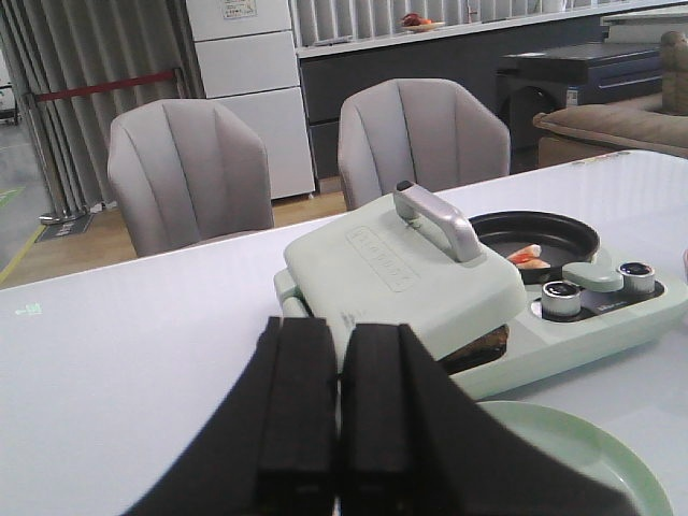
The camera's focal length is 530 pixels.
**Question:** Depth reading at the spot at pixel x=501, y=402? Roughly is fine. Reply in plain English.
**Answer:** Estimated at 0.44 m.

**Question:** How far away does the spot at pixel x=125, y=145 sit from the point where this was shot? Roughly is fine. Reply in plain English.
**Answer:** 1.60 m.

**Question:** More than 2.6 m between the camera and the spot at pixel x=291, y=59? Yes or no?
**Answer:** yes

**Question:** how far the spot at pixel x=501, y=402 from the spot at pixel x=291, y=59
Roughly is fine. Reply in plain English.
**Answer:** It's about 3.08 m.

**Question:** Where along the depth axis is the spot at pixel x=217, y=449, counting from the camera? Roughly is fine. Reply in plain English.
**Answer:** It's roughly 0.07 m from the lens.

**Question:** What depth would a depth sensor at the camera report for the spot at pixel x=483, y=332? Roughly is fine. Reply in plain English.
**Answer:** That's 0.42 m.

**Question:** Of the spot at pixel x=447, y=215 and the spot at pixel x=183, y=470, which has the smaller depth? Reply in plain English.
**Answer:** The spot at pixel x=183, y=470, I think.

